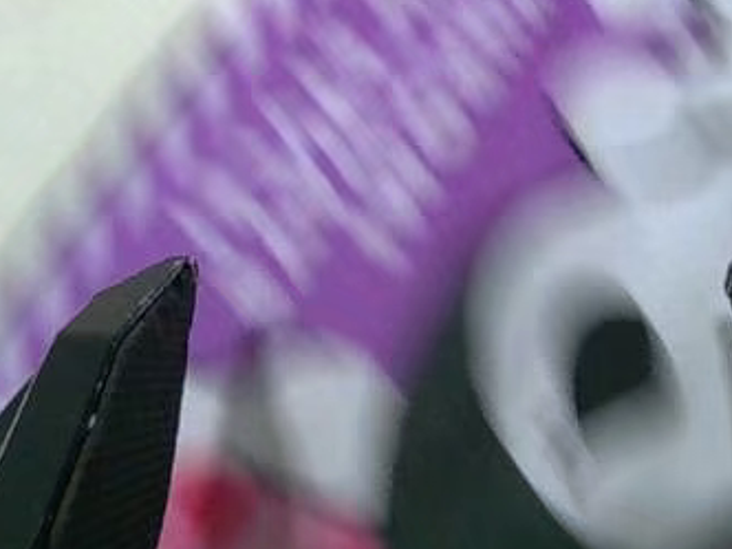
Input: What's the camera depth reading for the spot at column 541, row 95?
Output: 0.166 meters
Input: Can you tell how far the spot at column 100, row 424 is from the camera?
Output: 0.080 meters
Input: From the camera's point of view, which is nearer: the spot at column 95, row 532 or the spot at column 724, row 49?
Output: the spot at column 95, row 532
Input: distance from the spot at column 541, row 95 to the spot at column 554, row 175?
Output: 0.018 meters
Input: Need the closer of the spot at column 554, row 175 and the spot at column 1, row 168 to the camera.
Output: the spot at column 554, row 175
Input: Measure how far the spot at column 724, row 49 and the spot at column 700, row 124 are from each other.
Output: 0.019 meters
